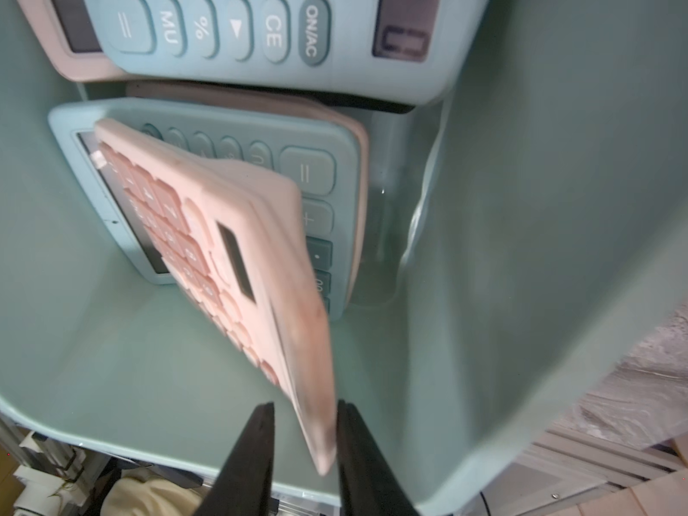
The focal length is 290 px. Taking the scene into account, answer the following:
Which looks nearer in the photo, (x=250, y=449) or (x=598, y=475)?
(x=250, y=449)

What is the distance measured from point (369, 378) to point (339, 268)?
6.8 cm

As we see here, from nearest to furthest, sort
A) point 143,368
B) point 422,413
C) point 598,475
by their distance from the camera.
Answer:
1. point 422,413
2. point 143,368
3. point 598,475

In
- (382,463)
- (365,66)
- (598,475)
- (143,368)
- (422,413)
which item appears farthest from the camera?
(598,475)

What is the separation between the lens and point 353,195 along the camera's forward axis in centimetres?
11.6

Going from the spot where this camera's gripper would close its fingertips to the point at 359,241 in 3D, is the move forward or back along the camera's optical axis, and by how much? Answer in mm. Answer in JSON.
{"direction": "forward", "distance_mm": 40}

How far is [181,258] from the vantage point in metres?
0.115

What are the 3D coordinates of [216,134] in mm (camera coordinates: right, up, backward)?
(-52, 46, -109)

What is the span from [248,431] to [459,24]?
121mm

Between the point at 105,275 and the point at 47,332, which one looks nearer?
the point at 47,332

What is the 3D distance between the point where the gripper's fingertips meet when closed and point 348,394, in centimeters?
7.1

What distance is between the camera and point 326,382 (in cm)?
8.3

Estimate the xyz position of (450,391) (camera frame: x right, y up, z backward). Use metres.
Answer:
(0.038, -0.046, -0.113)

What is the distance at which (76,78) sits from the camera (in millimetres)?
109

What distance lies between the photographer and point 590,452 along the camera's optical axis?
36.9cm

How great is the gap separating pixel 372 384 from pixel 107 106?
180 millimetres

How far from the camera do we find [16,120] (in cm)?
10.3

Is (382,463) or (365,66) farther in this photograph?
(365,66)

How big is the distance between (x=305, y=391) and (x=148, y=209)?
0.098 m

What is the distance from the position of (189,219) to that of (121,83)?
8.9 centimetres

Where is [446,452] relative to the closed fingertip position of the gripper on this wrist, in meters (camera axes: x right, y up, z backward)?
(0.047, -0.014, -0.012)

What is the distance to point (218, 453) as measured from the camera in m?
0.131

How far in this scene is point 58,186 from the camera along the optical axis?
12.5 cm

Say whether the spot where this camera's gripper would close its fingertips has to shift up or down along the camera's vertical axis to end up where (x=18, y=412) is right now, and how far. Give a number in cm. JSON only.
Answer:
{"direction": "down", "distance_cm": 2.1}

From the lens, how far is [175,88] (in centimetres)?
11.4

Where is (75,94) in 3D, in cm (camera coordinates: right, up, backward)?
(-13.1, 7.5, -12.4)

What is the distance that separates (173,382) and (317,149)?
14.0 cm
